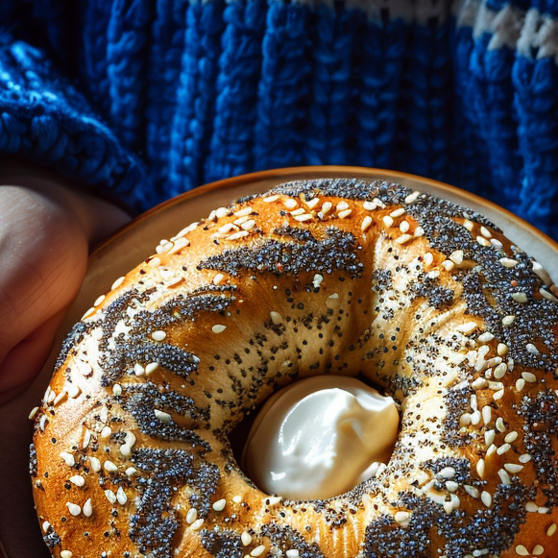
Give an estimate of the distance between the bagel @ (371, 540) and the cream cheese @ (321, 437). Answer in millimeters. Roughly is fine. Don't use digits. Answer: thirty millimetres
In this picture, how far from the camera is the cream cheese in millimeters? Roughly is fine. Don't use digits. Answer: two hundred sixty-eight millimetres
I'd like the distance from the camera to the bagel @ (371, 540). Answer in millimeters. Roughly is fine. Don't use digits. Answer: two hundred fifty-two millimetres
Let me check the distance from pixel (421, 521) to pixel (421, 322). Answer in millimeters. Roughly is fine. Don't use digits. Answer: fifty-one millimetres
